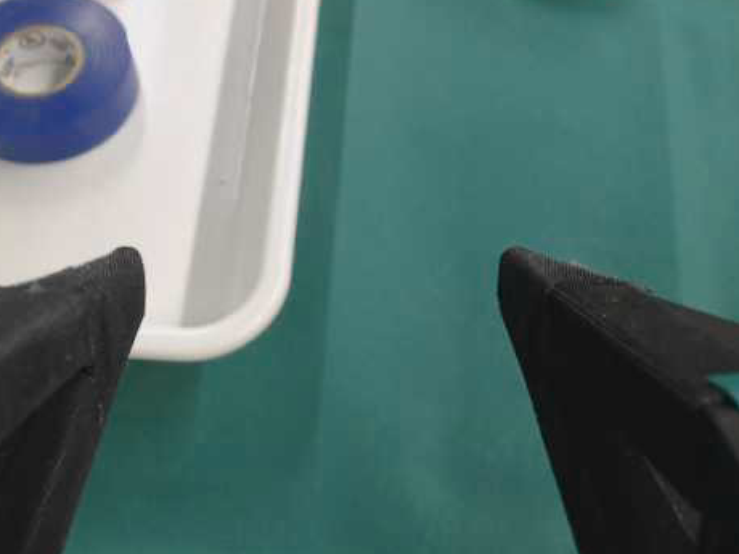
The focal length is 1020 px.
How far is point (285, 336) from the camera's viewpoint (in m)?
0.366

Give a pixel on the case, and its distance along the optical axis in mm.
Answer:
(277, 174), 354 mm

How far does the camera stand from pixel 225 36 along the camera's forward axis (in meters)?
0.434

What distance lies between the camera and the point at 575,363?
13.1cm

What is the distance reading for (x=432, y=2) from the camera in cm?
44.7

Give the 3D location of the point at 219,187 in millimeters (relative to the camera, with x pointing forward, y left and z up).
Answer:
(396, 59, 35)

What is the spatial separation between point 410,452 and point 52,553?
0.736ft

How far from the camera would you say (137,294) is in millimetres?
164

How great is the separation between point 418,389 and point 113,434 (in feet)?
0.347

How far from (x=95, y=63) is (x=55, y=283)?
0.919ft

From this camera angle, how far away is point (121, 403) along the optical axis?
0.352m

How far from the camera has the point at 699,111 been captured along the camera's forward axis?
0.422 meters

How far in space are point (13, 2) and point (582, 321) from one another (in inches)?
13.89

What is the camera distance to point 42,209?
388 mm

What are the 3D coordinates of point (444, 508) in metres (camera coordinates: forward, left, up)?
(0.339, -0.024, -0.075)

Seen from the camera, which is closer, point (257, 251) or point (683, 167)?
point (257, 251)

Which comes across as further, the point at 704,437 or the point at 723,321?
the point at 723,321

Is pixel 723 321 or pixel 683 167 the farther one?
pixel 683 167
